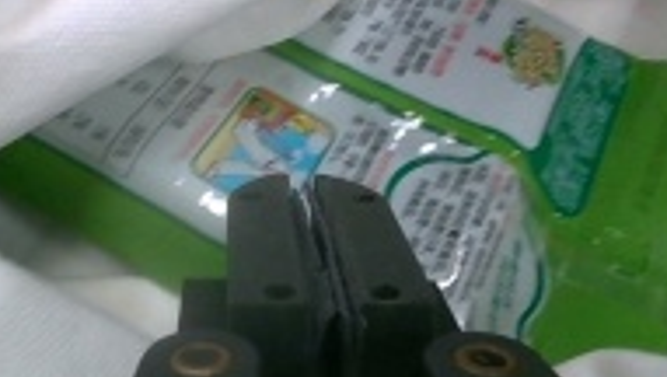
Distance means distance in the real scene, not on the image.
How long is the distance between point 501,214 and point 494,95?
28 mm

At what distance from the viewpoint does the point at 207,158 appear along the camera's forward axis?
0.452ft

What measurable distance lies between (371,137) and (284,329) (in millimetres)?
81

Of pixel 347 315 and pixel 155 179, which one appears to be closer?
pixel 347 315

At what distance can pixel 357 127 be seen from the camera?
15.3cm

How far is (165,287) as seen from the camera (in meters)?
0.141

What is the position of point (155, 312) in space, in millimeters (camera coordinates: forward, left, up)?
(141, 34, -24)

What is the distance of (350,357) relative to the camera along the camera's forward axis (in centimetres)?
7.7

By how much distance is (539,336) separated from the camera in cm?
15.2

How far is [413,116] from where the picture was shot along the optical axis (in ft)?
0.514

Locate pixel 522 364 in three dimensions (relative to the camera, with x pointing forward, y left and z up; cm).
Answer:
(7.2, -1.7, -1.6)

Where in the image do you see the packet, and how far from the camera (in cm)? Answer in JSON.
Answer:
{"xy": [508, 102], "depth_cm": 16.2}

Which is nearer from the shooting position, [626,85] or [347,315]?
[347,315]

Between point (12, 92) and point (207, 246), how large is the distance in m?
0.043

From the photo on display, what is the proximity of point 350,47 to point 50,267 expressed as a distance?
0.077 m

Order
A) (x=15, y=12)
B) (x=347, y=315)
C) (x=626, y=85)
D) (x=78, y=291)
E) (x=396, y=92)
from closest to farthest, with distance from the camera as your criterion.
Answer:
(x=347, y=315) → (x=15, y=12) → (x=78, y=291) → (x=396, y=92) → (x=626, y=85)

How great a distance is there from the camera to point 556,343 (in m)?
0.152

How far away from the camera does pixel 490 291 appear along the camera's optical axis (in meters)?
0.146
